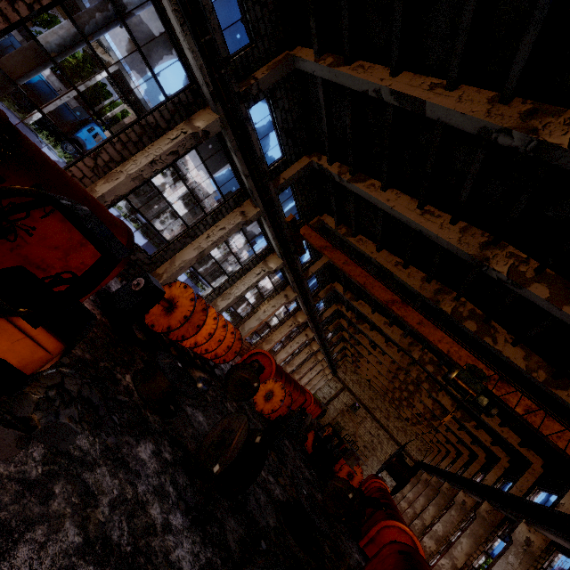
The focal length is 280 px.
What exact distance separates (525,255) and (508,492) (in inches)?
566

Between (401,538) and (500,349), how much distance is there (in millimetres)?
9676

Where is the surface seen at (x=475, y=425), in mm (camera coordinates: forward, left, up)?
(22109, -14751, -10882)

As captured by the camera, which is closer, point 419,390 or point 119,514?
point 119,514

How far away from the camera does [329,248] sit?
50.4 ft

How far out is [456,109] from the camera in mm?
6977

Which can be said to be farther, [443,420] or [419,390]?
[419,390]

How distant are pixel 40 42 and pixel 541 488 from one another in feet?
92.7

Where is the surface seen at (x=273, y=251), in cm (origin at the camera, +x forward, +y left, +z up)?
(1744, 68, 204)

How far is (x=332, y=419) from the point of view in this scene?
1722 inches

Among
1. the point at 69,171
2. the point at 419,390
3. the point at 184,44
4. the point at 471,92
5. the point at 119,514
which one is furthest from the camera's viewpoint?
the point at 419,390

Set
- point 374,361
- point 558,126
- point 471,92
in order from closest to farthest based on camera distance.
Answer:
point 558,126, point 471,92, point 374,361

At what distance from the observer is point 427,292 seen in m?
14.1

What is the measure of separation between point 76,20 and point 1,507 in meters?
10.7

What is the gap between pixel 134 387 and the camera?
6691 millimetres

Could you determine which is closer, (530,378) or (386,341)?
(530,378)

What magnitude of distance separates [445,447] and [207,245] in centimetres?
3969

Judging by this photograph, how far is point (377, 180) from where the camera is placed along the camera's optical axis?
12.3 m

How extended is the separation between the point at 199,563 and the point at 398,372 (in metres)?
28.2

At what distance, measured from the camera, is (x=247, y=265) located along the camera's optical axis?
1667cm

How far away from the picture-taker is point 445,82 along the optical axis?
7.53m

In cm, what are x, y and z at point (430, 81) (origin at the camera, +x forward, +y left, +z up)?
(769, -393, 549)

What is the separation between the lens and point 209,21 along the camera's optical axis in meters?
7.63
